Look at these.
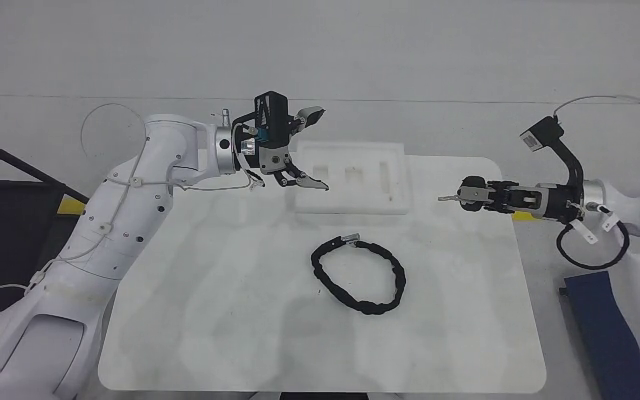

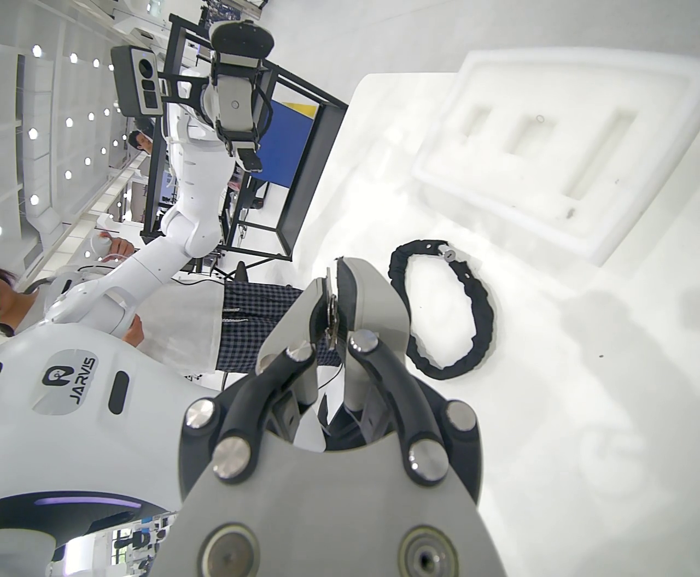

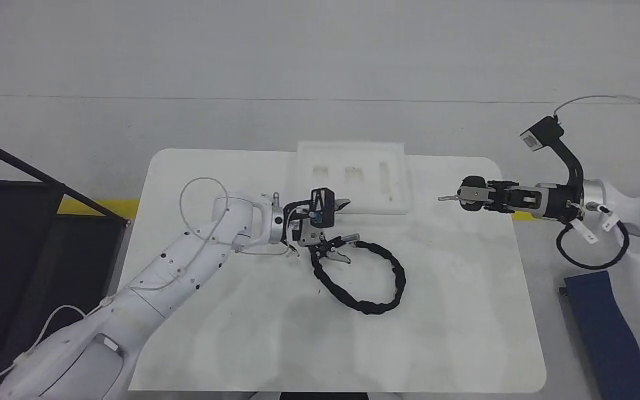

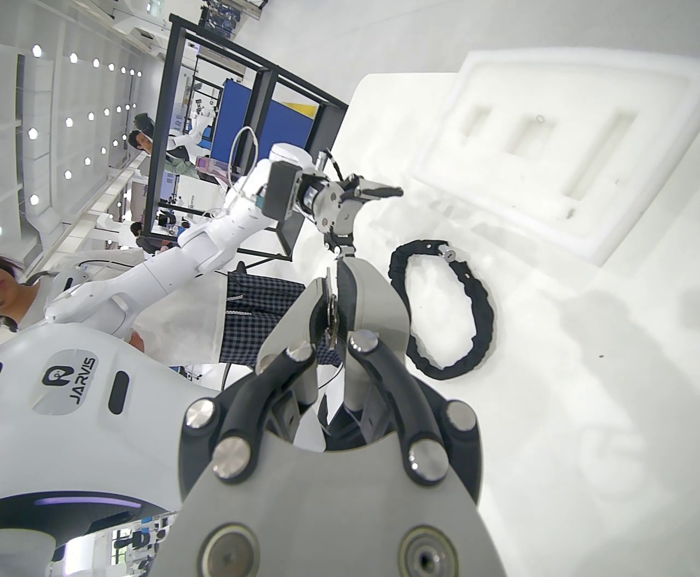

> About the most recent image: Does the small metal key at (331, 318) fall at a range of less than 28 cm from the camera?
yep
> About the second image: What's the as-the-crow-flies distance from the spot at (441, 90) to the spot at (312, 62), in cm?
256.3 cm
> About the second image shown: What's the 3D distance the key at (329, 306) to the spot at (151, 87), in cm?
33.2 cm
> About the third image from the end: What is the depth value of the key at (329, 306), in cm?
11.8 cm
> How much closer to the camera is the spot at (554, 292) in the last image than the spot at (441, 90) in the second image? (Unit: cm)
16.9 cm
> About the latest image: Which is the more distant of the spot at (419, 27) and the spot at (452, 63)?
the spot at (419, 27)
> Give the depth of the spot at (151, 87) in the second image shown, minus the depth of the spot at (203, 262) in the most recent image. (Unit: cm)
-32.3 cm
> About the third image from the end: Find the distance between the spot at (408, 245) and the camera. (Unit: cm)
47.0 cm
